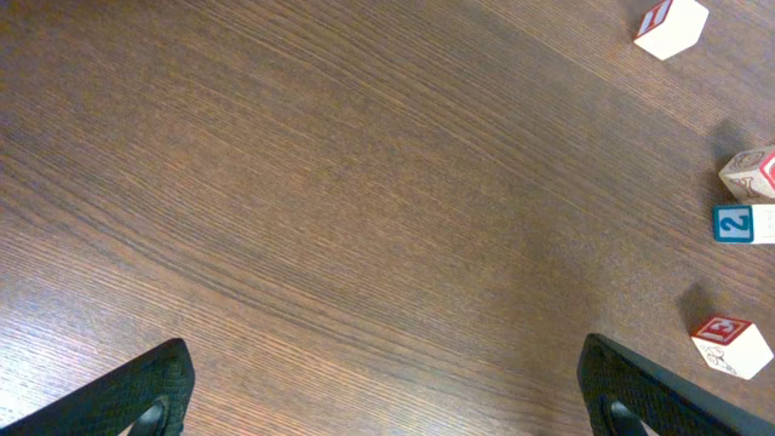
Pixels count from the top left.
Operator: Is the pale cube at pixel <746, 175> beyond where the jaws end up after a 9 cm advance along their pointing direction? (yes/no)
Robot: Yes.
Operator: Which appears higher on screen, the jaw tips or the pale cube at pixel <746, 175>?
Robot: The pale cube at pixel <746, 175>.
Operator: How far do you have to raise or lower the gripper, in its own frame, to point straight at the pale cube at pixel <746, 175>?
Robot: 3.1 cm down.
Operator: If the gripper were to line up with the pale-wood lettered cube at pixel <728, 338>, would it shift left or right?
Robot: Right.
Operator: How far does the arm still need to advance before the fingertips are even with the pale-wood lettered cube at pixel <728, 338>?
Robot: 15.2 cm.
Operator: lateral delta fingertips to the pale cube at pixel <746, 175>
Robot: 28.2 cm right.
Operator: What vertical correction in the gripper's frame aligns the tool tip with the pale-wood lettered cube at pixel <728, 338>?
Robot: 13.6 cm down.
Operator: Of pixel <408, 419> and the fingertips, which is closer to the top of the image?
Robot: The fingertips.
